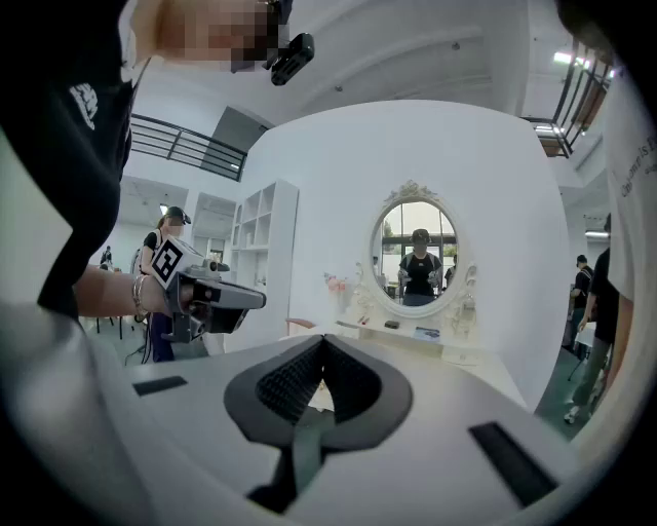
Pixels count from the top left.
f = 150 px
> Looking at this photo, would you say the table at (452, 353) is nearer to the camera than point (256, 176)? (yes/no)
Yes.
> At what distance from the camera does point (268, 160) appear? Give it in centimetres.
Maybe 206.0 centimetres.
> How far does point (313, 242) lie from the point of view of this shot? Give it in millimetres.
Close to 1267 millimetres.
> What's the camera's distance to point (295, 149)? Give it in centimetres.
About 162.0 centimetres.
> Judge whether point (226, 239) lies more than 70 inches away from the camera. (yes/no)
Yes.
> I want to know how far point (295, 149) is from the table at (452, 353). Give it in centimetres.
I'd say 225.5 centimetres.
